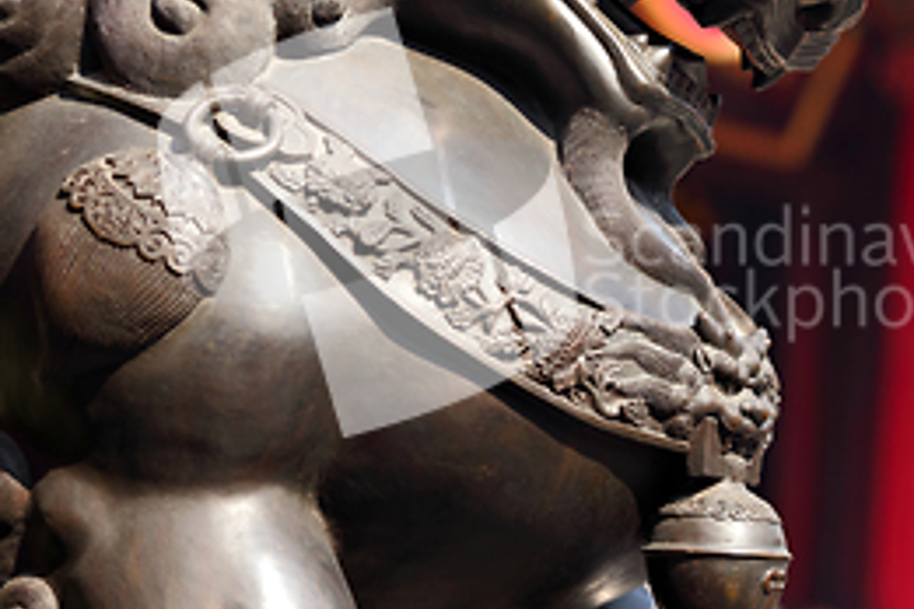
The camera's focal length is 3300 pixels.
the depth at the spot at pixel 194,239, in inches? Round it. Estimated at 102 inches.
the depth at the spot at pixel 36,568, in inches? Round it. Estimated at 104 inches.
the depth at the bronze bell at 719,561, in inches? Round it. Estimated at 107 inches.
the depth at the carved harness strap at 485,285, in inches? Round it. Estimated at 104 inches.
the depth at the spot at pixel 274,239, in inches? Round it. Estimated at 104 inches.
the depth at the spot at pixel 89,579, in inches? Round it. Estimated at 102 inches.
